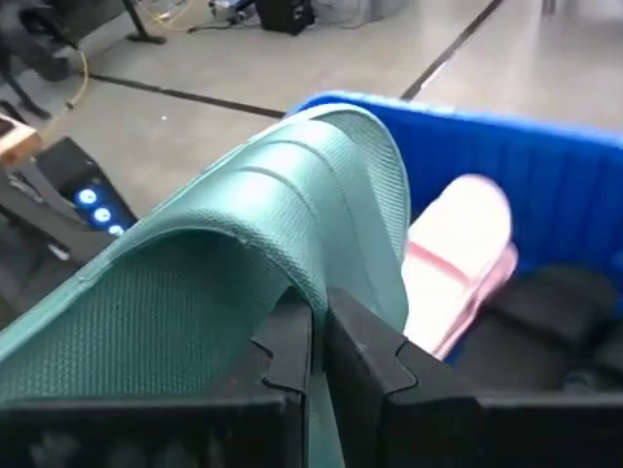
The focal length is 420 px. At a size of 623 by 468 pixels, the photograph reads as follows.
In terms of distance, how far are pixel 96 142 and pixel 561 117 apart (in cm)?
302.1

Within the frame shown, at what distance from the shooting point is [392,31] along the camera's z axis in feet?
10.03

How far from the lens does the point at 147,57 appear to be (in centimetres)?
401.9

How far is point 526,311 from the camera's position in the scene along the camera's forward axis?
18.73 inches

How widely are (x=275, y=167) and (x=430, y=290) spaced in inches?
16.27

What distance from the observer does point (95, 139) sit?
3.15 meters

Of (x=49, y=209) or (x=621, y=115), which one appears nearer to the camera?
(x=49, y=209)

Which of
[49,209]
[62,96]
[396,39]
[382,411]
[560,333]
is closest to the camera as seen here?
[382,411]

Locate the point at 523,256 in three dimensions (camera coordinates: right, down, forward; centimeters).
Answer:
(27.6, 3.0, 56.9)

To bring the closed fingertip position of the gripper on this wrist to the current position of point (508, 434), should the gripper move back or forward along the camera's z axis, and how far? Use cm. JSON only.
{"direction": "back", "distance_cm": 7.3}

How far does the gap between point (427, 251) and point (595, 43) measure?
2.54 metres

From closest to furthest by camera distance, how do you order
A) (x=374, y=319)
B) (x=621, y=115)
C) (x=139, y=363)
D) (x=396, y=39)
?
(x=374, y=319)
(x=139, y=363)
(x=621, y=115)
(x=396, y=39)

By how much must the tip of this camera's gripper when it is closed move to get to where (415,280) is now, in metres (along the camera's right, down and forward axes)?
(0.119, 0.036, 0.400)

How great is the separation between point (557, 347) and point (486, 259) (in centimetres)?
11.3

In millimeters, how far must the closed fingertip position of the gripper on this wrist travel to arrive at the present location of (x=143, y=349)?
54

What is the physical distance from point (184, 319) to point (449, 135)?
1.523 ft

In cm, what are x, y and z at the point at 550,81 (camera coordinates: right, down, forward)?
(122.6, -78.3, 223.6)

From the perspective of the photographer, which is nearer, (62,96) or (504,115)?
(504,115)

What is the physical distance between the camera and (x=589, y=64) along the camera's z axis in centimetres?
223.9

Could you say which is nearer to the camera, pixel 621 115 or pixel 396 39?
pixel 621 115

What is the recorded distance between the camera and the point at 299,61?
3.14 m

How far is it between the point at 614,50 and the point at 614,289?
2.37m

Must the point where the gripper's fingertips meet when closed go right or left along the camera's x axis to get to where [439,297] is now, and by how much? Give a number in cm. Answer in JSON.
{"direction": "right", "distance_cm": 14.1}

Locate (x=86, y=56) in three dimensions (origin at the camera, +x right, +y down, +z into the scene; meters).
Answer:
(-2.489, -1.958, 4.484)

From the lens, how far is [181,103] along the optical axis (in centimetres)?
318.2

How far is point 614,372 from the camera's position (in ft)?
1.40

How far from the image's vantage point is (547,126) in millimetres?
447
